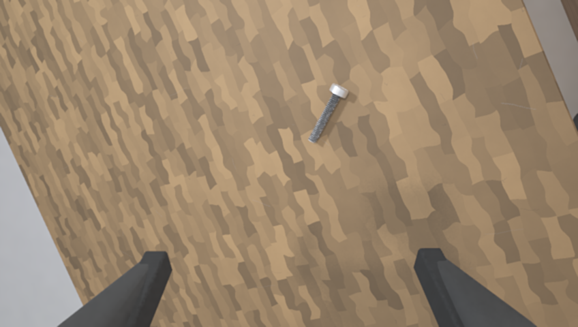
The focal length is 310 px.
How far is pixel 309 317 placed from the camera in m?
0.49

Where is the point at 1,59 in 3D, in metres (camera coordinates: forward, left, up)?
(0.671, 0.619, 0.224)

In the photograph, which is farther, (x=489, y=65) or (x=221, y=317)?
(x=221, y=317)

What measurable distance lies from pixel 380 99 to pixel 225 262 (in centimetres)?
36.5

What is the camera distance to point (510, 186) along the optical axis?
349 millimetres

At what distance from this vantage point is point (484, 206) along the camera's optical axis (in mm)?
363

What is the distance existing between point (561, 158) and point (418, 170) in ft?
0.46

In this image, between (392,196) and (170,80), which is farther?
(170,80)

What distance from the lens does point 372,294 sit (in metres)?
0.44

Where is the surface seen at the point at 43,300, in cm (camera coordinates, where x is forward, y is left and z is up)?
(204.9, 160.9, -90.2)

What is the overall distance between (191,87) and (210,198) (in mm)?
182

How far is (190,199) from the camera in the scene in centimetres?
53.8

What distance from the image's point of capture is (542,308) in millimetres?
360

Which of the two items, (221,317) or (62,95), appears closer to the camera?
(221,317)

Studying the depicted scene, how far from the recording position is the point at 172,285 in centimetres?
59.8

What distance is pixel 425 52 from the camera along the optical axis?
356mm

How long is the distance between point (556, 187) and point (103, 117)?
0.69 metres
